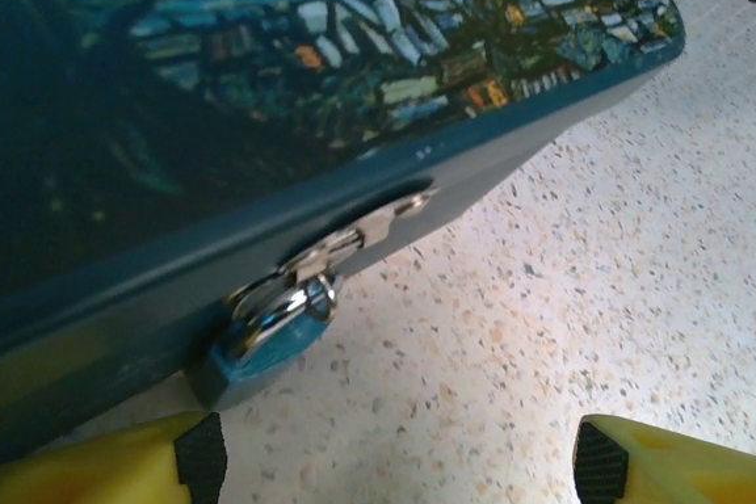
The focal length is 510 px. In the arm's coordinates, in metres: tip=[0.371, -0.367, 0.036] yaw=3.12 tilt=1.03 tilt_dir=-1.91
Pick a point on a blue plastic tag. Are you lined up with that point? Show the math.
Blue plastic tag: pixel (263, 356)
Spot straight below the gripper: (346, 452)
Error right in the image: about -0.027 m
Error up in the image: about 0.009 m
Image right, in the arm's axes = (cos(yaw), sin(yaw)) = (cos(3.12), sin(3.12)) = (-1.000, 0.022)
Image up, in the arm's axes = (-sin(yaw), cos(yaw)) = (-0.022, -1.000)
Move = error right * image right + error up * image up = -0.027 * (-1.000, 0.022) + 0.009 * (-0.022, -1.000) = (0.027, -0.010) m
New position = tip + move = (0.371, -0.367) + (0.027, -0.010) = (0.398, -0.377) m
Length of the move = sqrt(0.027^2 + (-0.010)^2) = 0.029 m
Lined up (within 0.02 m)? 0.029 >= 0.02, so no
